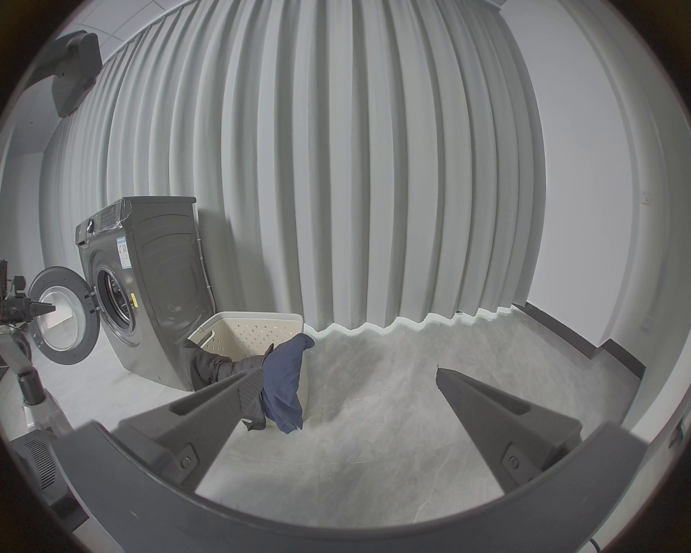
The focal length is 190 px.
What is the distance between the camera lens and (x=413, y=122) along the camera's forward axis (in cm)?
79.1

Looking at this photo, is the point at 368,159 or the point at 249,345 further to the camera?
the point at 368,159

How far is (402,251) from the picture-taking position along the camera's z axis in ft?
3.39

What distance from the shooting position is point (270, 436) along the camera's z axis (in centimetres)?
50.8

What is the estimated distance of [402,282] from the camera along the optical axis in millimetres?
1112

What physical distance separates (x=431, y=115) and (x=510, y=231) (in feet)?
2.86

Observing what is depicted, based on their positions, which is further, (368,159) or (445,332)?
(445,332)

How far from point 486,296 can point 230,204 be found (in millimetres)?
1735

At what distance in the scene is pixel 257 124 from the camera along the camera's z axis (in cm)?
78.3

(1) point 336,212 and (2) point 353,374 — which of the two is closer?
(2) point 353,374

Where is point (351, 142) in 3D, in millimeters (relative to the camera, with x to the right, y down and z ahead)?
(28, -652, 788)

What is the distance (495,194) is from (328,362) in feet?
4.42

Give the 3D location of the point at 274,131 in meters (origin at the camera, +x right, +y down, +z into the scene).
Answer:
(-0.347, -0.708, 0.736)

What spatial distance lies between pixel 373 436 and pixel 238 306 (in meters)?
1.02

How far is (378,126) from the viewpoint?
2.575 feet

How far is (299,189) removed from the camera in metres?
0.89

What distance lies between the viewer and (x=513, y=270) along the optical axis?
107.8 cm
